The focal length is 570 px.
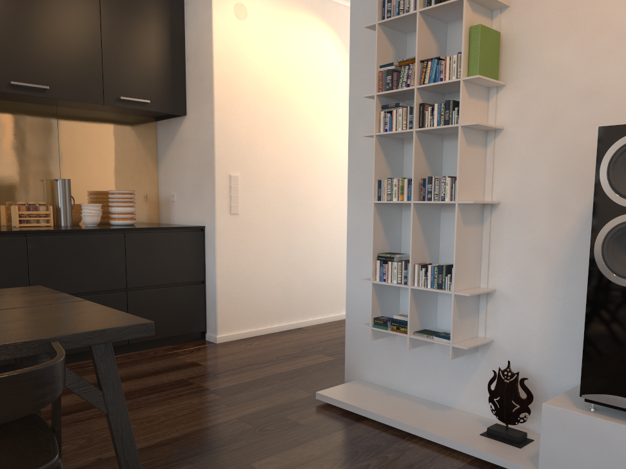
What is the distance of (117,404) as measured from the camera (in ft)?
5.94

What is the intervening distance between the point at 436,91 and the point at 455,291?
3.08 ft

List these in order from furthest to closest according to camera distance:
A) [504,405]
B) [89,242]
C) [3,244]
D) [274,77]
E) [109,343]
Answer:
[274,77]
[89,242]
[3,244]
[504,405]
[109,343]

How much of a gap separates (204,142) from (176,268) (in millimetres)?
965

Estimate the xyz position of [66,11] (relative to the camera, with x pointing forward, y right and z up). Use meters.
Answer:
(3.85, -1.61, 1.45)

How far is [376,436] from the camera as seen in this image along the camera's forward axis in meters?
2.56

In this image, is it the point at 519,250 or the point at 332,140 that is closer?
the point at 519,250

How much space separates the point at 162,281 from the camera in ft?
13.6

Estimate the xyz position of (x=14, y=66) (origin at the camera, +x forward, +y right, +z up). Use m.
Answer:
(3.65, -1.86, 1.04)

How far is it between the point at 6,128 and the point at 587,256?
3783 mm

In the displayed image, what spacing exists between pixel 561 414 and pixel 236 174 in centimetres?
299

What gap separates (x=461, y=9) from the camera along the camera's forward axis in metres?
2.59

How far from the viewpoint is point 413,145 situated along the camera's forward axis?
2647 mm

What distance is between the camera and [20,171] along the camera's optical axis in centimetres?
412

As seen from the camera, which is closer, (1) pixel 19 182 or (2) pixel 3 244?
(2) pixel 3 244

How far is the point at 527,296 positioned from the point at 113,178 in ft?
11.0

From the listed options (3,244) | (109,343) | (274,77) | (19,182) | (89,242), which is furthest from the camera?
(274,77)

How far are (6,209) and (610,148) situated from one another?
3.81 metres

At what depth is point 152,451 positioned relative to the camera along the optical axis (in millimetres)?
2383

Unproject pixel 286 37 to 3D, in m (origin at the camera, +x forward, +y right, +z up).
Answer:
(4.65, -0.21, 1.55)

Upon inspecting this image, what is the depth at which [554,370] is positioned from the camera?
94.8 inches

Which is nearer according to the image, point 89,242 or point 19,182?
point 89,242

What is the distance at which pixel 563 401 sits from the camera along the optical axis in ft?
6.91
